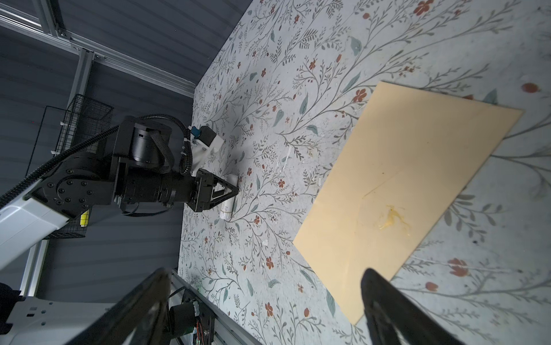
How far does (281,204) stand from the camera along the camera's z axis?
0.315 metres

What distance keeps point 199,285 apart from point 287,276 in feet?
1.173

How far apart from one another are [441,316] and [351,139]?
0.164 m

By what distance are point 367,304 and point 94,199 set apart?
1.089ft

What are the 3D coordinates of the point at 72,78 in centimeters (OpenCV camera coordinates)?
(-66.1, -28.7, 66.1)

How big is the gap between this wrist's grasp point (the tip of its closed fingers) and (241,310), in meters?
0.333

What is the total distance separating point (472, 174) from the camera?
0.148m

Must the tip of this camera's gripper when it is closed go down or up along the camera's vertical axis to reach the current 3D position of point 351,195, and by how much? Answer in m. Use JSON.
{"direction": "up", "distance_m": 0.021}

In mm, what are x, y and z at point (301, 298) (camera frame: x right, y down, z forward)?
(48, 162, 258)

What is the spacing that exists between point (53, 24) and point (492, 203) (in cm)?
104.2

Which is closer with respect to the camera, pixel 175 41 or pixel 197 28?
pixel 197 28

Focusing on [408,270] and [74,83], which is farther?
[74,83]

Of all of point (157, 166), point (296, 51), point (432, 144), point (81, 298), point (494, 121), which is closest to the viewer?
point (494, 121)

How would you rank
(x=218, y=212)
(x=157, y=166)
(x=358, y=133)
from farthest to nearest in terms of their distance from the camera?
(x=218, y=212)
(x=157, y=166)
(x=358, y=133)

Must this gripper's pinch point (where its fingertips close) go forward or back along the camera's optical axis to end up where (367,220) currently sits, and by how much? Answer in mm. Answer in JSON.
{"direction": "forward", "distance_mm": 107}

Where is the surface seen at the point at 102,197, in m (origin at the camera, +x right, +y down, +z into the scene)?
(-0.226, 0.038, 0.268)

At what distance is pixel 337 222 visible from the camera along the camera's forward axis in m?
0.227

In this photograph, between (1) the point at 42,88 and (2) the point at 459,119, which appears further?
(1) the point at 42,88

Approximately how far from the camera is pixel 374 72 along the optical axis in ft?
0.724

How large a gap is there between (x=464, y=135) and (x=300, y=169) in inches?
6.93

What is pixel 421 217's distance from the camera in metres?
0.168

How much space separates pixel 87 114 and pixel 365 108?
850 millimetres

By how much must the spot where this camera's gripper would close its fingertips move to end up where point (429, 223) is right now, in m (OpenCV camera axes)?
(0.140, -0.006, 0.070)

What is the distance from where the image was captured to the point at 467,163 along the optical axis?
151mm

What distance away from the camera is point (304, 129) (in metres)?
0.298

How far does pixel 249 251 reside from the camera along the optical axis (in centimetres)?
36.6

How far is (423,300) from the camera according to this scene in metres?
0.161
